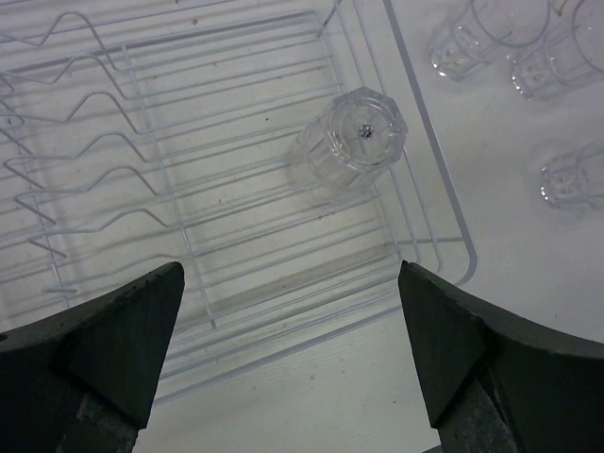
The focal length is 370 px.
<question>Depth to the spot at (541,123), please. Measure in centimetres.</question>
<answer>Around 43.7cm.</answer>
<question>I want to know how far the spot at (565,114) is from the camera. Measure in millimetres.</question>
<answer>Around 444mm.</answer>
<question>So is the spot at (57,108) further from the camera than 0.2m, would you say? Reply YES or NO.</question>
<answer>YES.</answer>
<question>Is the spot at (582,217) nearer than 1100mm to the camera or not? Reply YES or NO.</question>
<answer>YES.</answer>
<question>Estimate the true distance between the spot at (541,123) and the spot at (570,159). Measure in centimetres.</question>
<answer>Around 5.8cm.</answer>
